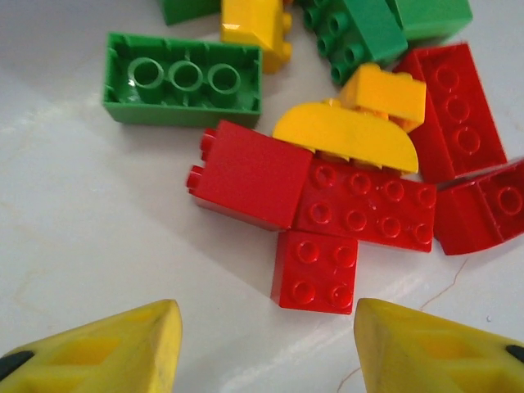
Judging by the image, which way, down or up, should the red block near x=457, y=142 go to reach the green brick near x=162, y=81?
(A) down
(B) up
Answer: (B) up
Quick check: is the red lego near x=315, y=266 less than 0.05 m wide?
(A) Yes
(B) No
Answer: (A) Yes
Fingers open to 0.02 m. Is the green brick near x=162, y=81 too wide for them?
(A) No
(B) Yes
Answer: (B) Yes
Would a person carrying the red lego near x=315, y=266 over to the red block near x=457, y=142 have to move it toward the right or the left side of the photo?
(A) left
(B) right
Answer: (B) right
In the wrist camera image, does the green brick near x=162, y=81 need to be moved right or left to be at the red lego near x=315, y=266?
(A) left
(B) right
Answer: (B) right
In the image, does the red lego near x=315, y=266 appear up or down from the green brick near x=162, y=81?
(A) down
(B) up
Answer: (A) down
